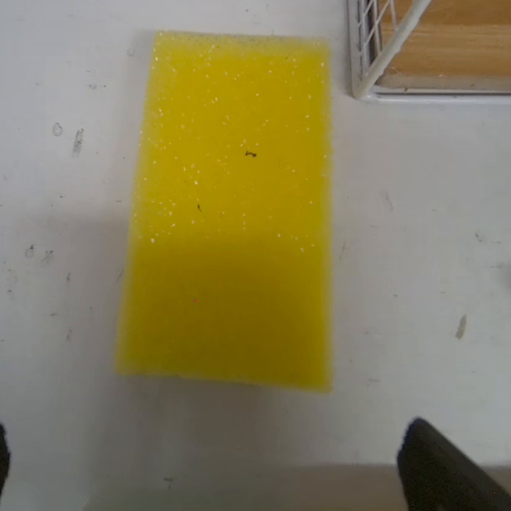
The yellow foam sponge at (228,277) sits 13.7 cm from the camera.
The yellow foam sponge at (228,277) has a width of 6.8 cm.
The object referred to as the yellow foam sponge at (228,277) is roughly 11.6 cm long.
